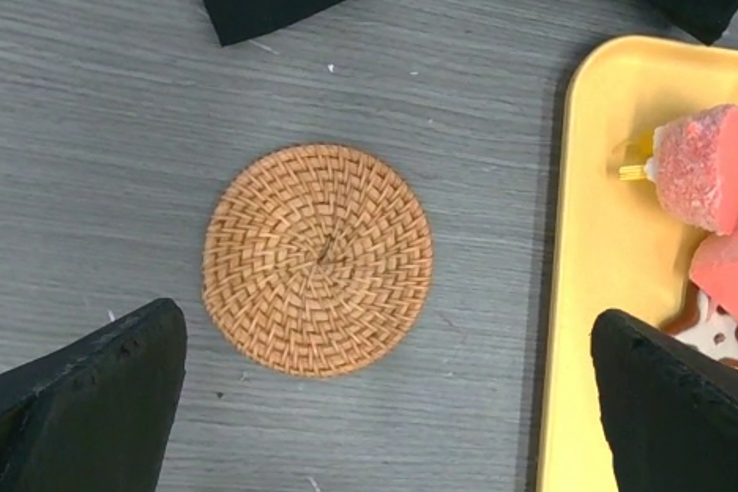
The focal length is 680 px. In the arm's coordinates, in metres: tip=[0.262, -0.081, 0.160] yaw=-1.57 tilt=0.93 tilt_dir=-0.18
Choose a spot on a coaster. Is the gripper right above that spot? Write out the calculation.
Coaster: pixel (319, 240)
Spot straight below the gripper: (309, 296)
Offset right in the picture ≈ 0.004 m
Offset up in the picture ≈ 0.023 m
Picture right, in the arm's axes = (cos(yaw), sin(yaw)) = (cos(-1.57), sin(-1.57)) = (0.001, -1.000)
Picture up, in the arm's axes = (-sin(yaw), cos(yaw)) = (1.000, 0.001)
Move = offset right · picture right + offset up · picture up = 0.004 · (0.001, -1.000) + 0.023 · (1.000, 0.001) = (0.023, -0.004) m
Goal = tip + move = (0.262, -0.081) + (0.023, -0.004) = (0.285, -0.085) m
Length of the move = √(0.023² + (-0.004)²) = 0.023 m
Lined up (within 0.02 m)? 0.023 ≥ 0.02, so no
